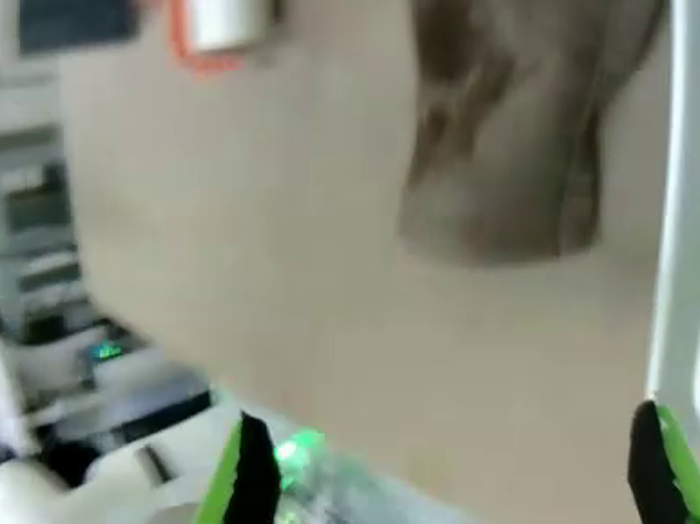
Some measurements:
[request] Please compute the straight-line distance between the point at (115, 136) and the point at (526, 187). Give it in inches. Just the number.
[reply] 20.1
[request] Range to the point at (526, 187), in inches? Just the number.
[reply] 12.2
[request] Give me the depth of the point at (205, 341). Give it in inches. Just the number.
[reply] 25.0
